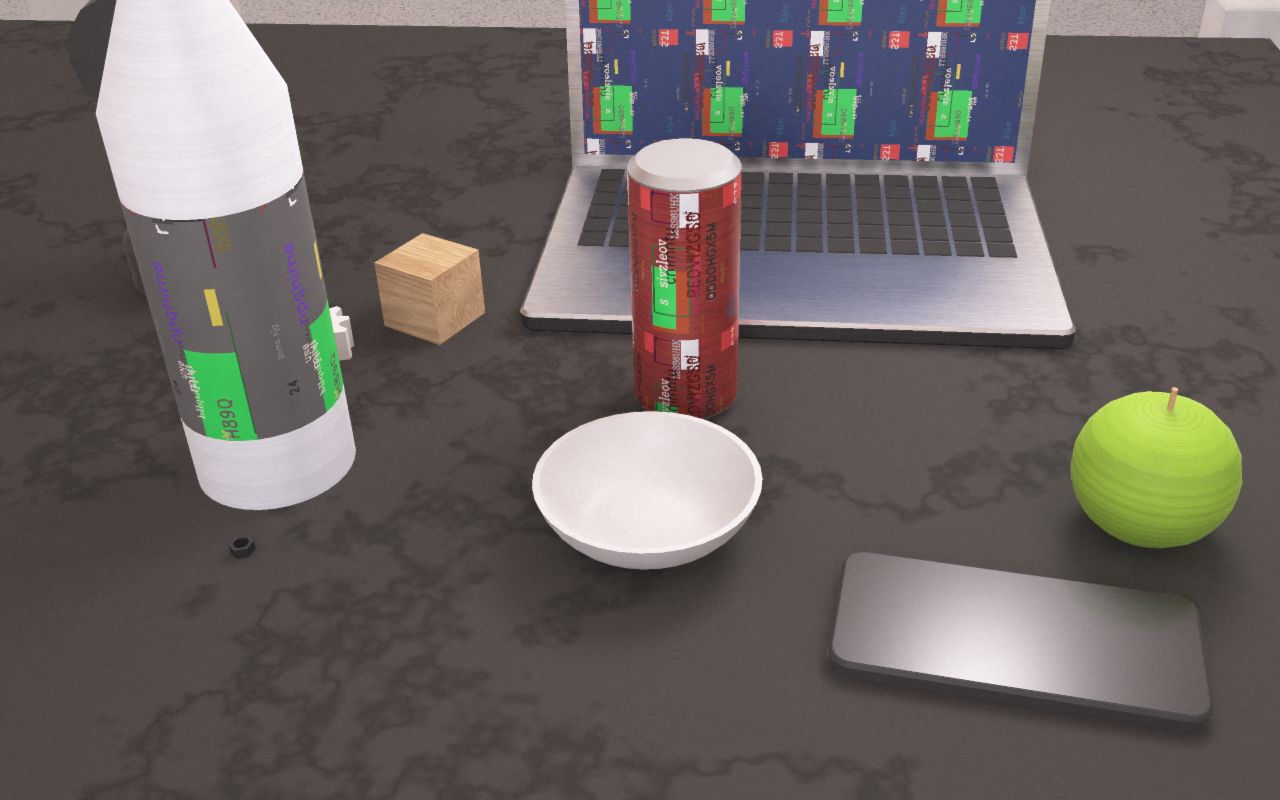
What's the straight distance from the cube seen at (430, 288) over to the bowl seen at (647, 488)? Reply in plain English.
The direct distance between the cube seen at (430, 288) and the bowl seen at (647, 488) works out to 184 mm.

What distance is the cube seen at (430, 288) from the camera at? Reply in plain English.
The camera is separated from the cube seen at (430, 288) by 696 mm.

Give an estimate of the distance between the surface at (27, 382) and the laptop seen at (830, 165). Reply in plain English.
Measured point to point, the surface at (27, 382) and the laptop seen at (830, 165) are 513 mm apart.

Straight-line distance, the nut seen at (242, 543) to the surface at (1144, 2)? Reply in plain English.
The vector from the nut seen at (242, 543) to the surface at (1144, 2) has a length of 3072 mm.

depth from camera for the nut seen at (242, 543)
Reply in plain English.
The nut seen at (242, 543) is at a depth of 576 mm.

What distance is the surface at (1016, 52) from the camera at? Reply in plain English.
The distance between the lens and the surface at (1016, 52) is 813 mm.

